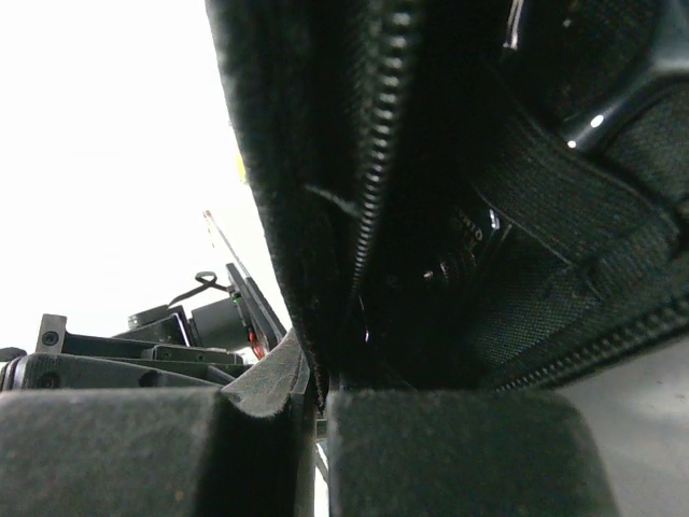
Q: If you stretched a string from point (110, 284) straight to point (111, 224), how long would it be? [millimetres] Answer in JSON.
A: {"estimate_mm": 104}
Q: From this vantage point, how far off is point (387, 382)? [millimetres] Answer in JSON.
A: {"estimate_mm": 82}
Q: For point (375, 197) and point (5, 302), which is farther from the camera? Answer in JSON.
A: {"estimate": "point (5, 302)"}
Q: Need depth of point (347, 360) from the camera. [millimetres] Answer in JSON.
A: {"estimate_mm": 93}
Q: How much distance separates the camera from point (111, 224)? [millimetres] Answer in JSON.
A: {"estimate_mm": 662}
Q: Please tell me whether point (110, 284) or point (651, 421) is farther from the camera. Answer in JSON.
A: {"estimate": "point (110, 284)"}
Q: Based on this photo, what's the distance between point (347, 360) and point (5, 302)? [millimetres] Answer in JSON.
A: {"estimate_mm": 749}
